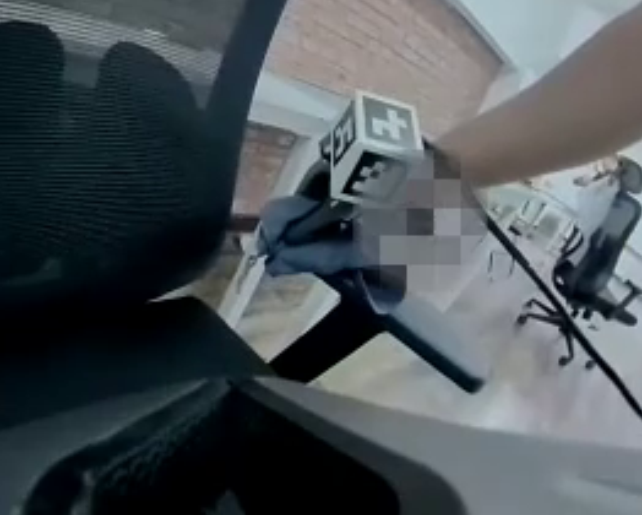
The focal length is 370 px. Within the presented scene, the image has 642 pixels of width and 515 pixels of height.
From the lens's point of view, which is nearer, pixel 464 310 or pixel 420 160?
pixel 420 160

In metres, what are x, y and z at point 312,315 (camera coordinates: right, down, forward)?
(-0.021, 0.156, 1.018)

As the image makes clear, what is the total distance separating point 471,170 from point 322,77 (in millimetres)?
1298

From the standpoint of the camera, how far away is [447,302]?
1937 millimetres

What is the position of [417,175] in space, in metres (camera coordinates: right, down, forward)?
(0.094, -0.076, 0.354)

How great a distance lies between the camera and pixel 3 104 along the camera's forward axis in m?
0.192

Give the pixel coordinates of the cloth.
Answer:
(302,236)

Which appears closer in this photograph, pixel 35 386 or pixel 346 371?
pixel 35 386

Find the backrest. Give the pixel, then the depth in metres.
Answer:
(37, 91), 0.211 metres

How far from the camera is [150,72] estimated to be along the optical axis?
292mm

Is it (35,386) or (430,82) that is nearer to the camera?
(35,386)

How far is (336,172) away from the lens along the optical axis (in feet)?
1.159

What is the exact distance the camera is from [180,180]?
1.254 feet

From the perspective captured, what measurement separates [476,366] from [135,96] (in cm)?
44.5

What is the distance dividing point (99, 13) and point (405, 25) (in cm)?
172.8

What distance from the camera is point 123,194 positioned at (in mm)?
327

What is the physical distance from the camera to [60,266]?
30.4 cm

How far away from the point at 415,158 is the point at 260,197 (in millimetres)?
1420

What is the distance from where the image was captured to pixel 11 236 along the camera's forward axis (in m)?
0.244
